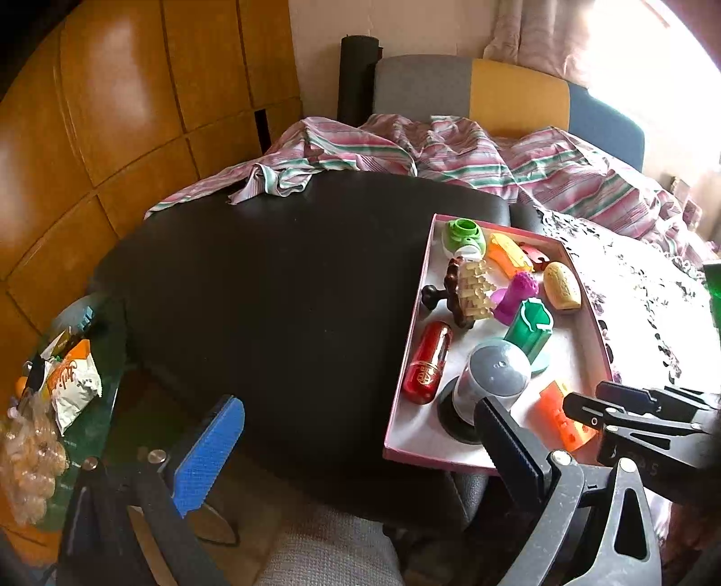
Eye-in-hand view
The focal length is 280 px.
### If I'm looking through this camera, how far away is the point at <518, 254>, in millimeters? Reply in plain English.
In this image, the depth of the point at <518, 254> is roughly 280 millimeters.

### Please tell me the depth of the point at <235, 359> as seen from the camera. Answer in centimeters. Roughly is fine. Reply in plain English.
The depth of the point at <235, 359> is 25 centimeters.

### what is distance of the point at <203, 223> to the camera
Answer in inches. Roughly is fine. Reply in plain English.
The point at <203, 223> appears at a camera distance of 18 inches.

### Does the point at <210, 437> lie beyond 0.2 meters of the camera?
no

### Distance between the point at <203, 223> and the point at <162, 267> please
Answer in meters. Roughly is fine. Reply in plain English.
Straight-line distance, the point at <203, 223> to the point at <162, 267>: 0.13 meters.

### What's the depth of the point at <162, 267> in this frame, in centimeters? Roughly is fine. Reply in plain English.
The camera is separated from the point at <162, 267> by 39 centimeters.

